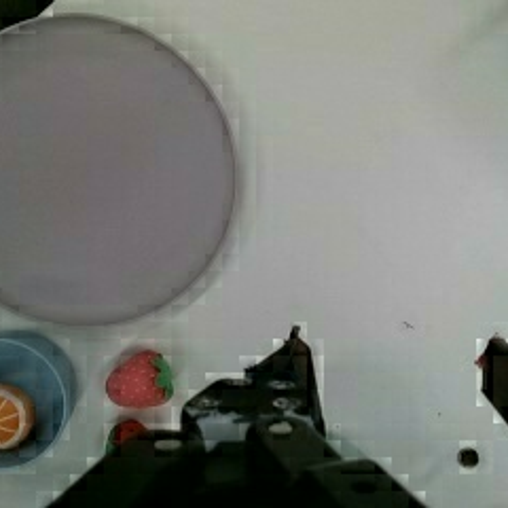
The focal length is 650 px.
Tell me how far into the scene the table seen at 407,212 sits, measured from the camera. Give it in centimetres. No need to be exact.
Depth: 54 cm.

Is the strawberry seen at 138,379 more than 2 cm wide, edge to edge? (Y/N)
Y

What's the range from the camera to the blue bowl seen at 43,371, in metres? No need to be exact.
Its depth is about 0.53 m.

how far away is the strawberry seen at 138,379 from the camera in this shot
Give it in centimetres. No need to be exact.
Estimated at 52 cm.

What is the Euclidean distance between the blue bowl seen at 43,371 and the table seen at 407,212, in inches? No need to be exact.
13 in or so.

